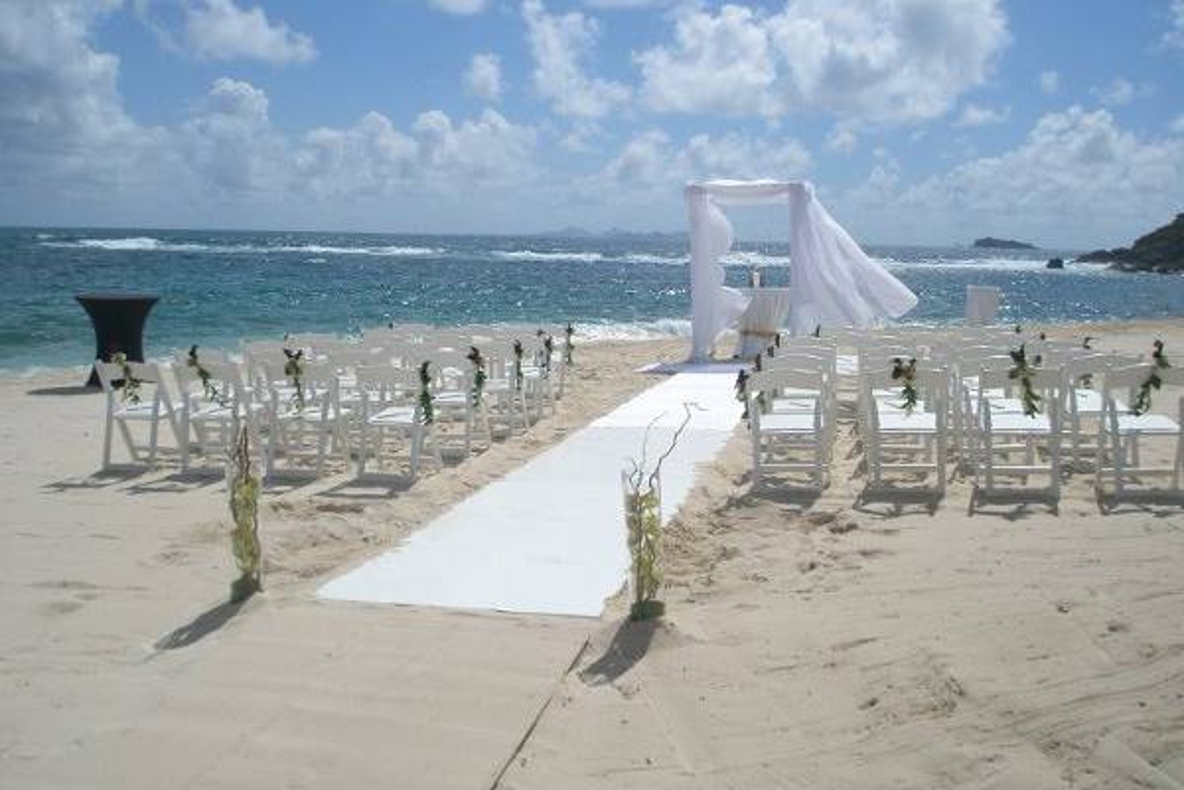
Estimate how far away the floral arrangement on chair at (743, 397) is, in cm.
811.7
